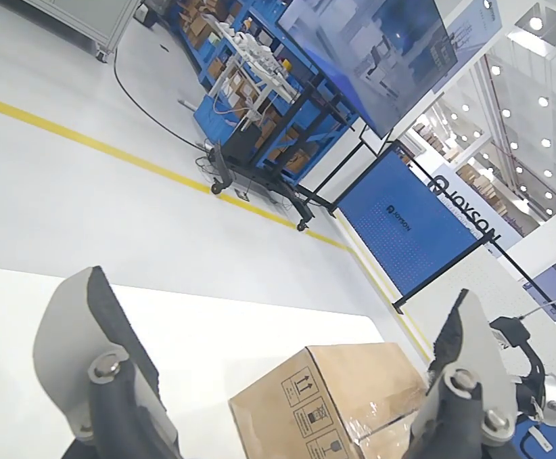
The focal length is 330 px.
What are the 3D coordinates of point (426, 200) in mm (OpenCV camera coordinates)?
(1573, -308, 3422)

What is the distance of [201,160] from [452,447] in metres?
2.748

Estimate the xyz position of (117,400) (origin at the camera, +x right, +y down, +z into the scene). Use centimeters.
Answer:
(-3.6, 3.8, 6.8)

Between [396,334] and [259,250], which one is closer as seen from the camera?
[259,250]

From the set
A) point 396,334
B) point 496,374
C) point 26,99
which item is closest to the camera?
point 496,374

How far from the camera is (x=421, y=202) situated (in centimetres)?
345.6

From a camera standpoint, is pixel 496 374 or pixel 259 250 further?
pixel 259 250

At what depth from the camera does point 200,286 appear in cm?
158.0

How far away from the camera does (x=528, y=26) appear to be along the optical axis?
453.8 cm

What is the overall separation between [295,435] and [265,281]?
1674 mm

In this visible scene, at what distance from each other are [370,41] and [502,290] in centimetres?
230.6

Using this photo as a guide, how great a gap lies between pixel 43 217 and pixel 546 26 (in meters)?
6.045

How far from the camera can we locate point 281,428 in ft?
1.218

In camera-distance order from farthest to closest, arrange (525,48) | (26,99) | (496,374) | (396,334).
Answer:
1. (525,48)
2. (396,334)
3. (26,99)
4. (496,374)

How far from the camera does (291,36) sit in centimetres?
204.7

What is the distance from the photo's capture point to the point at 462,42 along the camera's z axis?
3.052 m

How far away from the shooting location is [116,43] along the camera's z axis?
2817mm

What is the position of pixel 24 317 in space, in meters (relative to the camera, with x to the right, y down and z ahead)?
(-0.279, 0.094, 0.344)

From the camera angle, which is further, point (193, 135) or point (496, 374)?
point (193, 135)

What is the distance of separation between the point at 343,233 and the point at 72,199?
300.4cm

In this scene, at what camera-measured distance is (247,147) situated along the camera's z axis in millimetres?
2761

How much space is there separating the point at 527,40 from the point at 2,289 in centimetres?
637.2

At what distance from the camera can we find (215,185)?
94.79 inches
